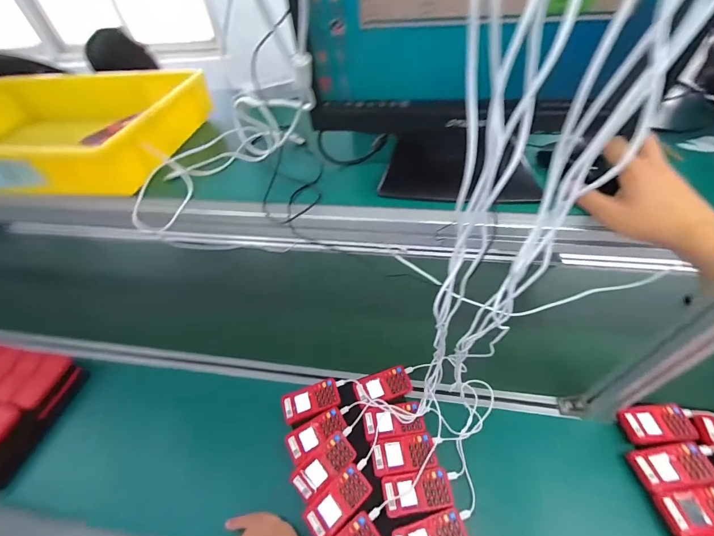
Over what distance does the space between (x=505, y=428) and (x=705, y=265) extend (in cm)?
62.8

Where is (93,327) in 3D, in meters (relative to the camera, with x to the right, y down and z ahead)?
(-0.852, 0.193, 1.039)

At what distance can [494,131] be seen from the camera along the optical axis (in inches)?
7.72

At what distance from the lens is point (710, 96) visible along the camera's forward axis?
50.0 centimetres

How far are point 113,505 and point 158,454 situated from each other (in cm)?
16.4

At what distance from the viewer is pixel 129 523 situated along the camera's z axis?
106.1 centimetres

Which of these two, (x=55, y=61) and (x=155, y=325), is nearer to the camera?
(x=155, y=325)

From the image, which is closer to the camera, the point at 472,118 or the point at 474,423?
the point at 472,118

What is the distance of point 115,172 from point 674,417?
3.416ft

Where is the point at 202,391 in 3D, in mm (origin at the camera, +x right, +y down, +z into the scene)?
(-607, 485, 1261)

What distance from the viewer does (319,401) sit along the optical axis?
70.4 cm

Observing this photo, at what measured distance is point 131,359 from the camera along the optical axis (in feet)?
3.024

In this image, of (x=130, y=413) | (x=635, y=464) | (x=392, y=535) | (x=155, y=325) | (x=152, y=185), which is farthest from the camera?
(x=155, y=325)

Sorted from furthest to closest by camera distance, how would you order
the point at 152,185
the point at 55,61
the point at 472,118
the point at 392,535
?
the point at 55,61 → the point at 392,535 → the point at 152,185 → the point at 472,118

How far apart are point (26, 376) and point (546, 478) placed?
119.6 cm

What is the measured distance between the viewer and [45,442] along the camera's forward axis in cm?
70.1

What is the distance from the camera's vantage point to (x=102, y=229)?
1007 millimetres

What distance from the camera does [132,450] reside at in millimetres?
1013

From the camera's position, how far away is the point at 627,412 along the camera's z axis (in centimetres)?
64.0

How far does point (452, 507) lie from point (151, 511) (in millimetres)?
1145

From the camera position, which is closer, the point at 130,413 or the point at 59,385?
the point at 59,385

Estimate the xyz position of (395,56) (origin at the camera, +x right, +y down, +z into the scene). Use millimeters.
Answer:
(38, -210, 319)

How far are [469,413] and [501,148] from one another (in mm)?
595
